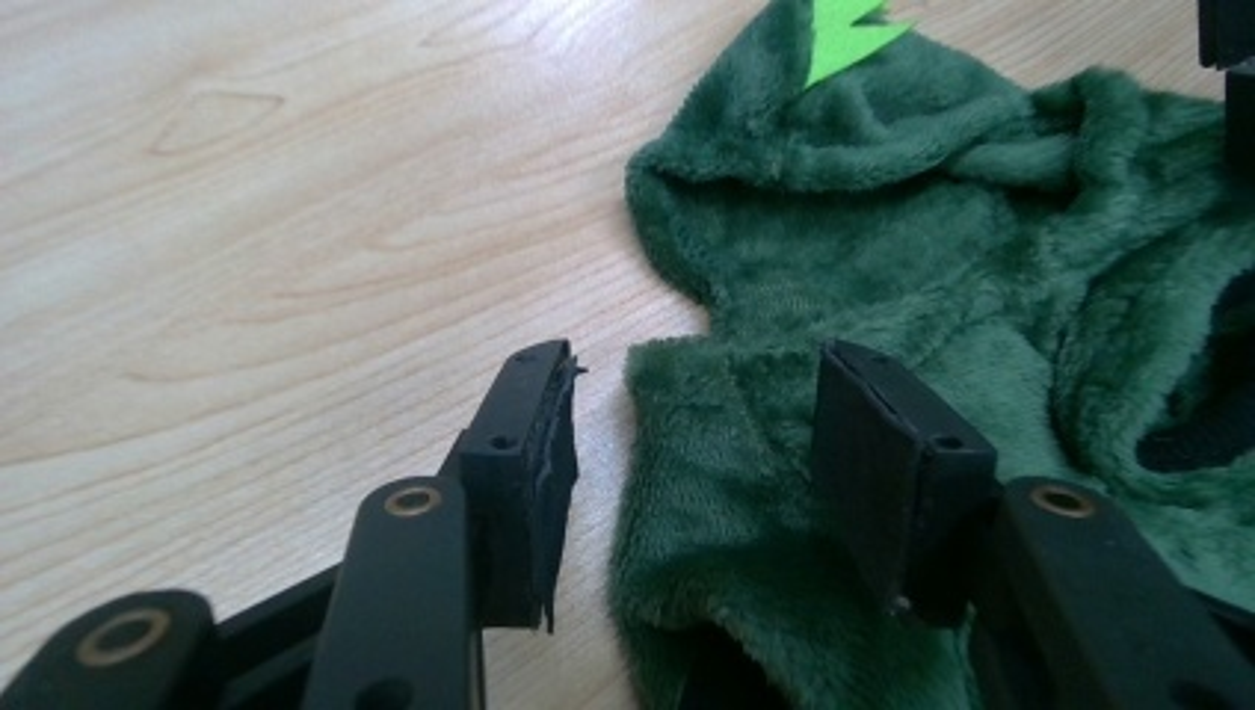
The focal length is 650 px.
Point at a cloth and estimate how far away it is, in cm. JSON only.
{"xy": [939, 214], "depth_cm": 14.8}
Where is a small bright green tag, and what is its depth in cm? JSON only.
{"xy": [848, 42], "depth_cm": 14.6}
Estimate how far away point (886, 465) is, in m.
0.075
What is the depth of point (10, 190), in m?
0.140
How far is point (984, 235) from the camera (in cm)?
14.6
